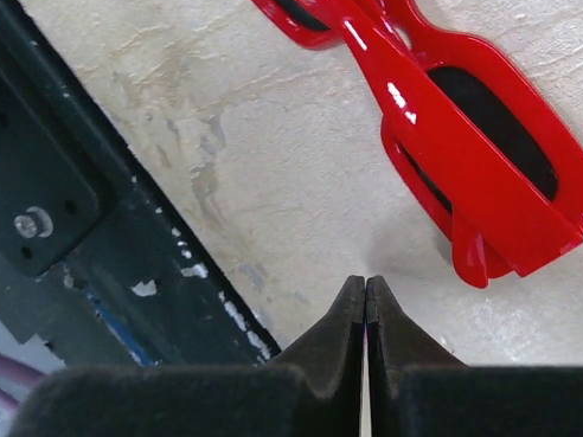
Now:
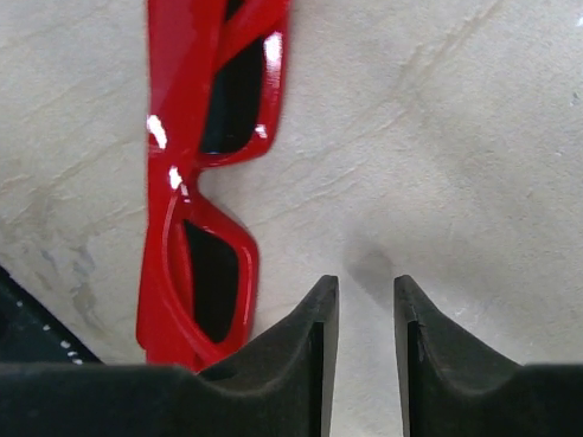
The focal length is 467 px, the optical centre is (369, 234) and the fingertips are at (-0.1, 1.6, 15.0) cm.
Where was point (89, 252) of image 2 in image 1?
[221, 126]
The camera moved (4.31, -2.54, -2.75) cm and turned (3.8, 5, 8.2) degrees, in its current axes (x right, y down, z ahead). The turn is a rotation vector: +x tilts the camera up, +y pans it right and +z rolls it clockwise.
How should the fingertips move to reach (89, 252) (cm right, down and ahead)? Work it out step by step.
In image 1: (221, 126)
Lens distortion: small
Corrected for the turn = (221, 126) rotated by (-3.8, -5, -8.2) degrees = (165, 181)
Shift in x = 165 - 89 = 76 px
Pixels from centre = 165 - 369 = -204 px
Depth = (focal length · move right - pixels from centre · move ahead) / shift = (467 · 4.31 - (-204) · (-2.75)) / 76 = (2012.77 - 561) / 76 = 1451.77 / 76 = 19.1 cm
Right of the camera ≈ -11.6 cm
Down from the camera ≈ 0.7 cm
Offset = (right, down, depth) - fingertips = (-11.6, 0.7, 19.1) - (-0.1, 1.6, 15.0) = (-11.5, -0.9, 4.1) cm
Between the fingers? no
